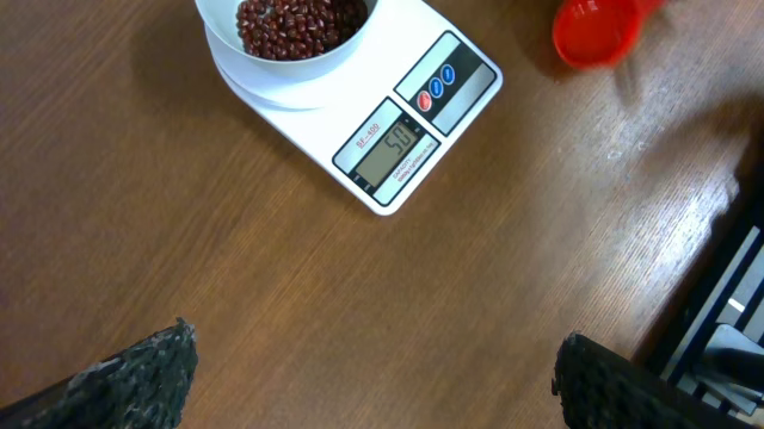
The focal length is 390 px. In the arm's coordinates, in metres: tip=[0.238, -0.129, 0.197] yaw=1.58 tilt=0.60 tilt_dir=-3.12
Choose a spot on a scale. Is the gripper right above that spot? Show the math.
Scale: pixel (375, 118)
Spot straight below the gripper: (383, 296)
Error right in the image ≈ -0.007 m
Error up in the image ≈ 0.134 m
Image right, in the arm's axes = (cos(yaw), sin(yaw)) = (cos(1.58), sin(1.58)) = (-0.009, 1.000)
Image up, in the arm's axes = (-sin(yaw), cos(yaw)) = (-1.000, -0.009)
Move = error right × image right + error up × image up = -0.007 × (-0.009, 1.000) + 0.134 × (-1.000, -0.009) = (-0.134, -0.008) m
Goal = tip + move = (0.238, -0.129) + (-0.134, -0.008) = (0.104, -0.137) m
Distance to move = √((-0.134)² + (-0.008)²) = 0.134 m
Lined up (within 0.02 m)? 0.134 ≥ 0.02, so no
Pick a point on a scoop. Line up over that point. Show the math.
Scoop: pixel (598, 24)
Spot straight below the gripper: (383, 296)
Error right in the image ≈ 0.170 m
Error up in the image ≈ 0.214 m
Image right, in the arm's axes = (cos(yaw), sin(yaw)) = (cos(1.58), sin(1.58)) = (-0.009, 1.000)
Image up, in the arm's axes = (-sin(yaw), cos(yaw)) = (-1.000, -0.009)
Move = error right × image right + error up × image up = 0.170 × (-0.009, 1.000) + 0.214 × (-1.000, -0.009) = (-0.216, 0.168) m
Goal = tip + move = (0.238, -0.129) + (-0.216, 0.168) = (0.022, 0.039) m
Distance to move = √((-0.216)² + 0.168²) = 0.274 m
Lined up to begin with (within 0.02 m)? 0.274 ≥ 0.02, so no
